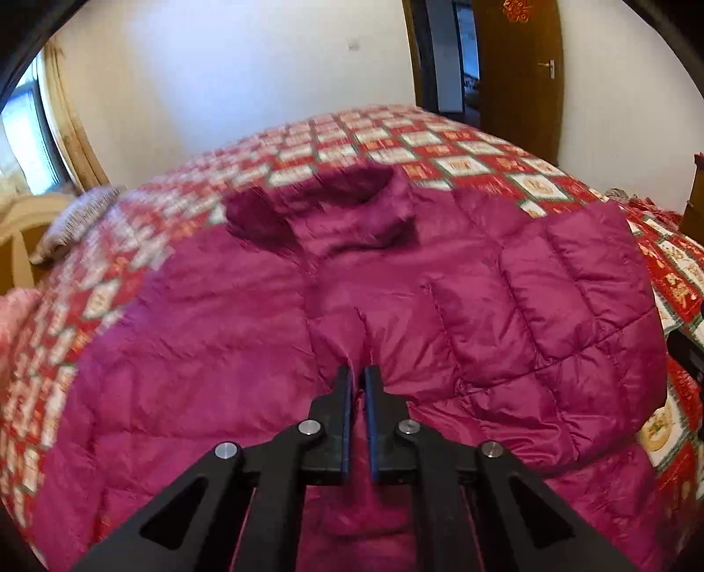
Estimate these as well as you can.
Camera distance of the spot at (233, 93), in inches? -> Its depth is about 54.4 inches.
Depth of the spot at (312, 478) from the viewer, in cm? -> Maybe 6.2 centimetres.
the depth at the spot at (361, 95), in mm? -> About 1640 millimetres.
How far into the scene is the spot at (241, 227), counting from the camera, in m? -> Close to 0.270 metres.
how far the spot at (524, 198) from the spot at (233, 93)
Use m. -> Close to 2.087 metres.
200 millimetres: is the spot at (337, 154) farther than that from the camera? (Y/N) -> Y
